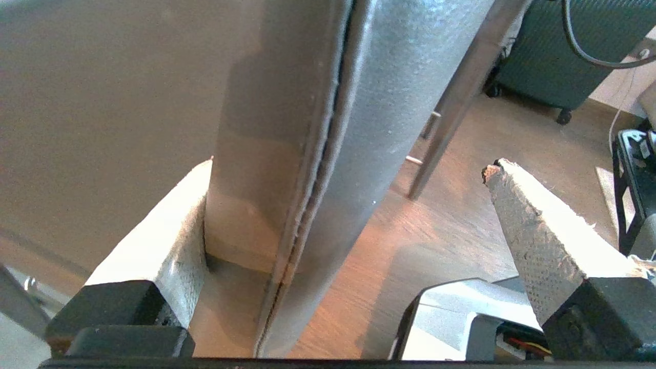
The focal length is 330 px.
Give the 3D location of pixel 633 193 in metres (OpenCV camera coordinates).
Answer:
(0.382, 0.004, 0.417)

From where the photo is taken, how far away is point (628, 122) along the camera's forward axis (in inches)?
59.32

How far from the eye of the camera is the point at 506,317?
58.9 centimetres

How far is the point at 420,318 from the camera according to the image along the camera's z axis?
569mm

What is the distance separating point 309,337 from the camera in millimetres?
753

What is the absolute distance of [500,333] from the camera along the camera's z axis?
59.6 cm

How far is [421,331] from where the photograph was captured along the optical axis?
0.554 metres

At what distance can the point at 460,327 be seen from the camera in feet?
1.864

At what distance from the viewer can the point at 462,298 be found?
0.602 meters

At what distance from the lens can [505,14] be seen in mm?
621
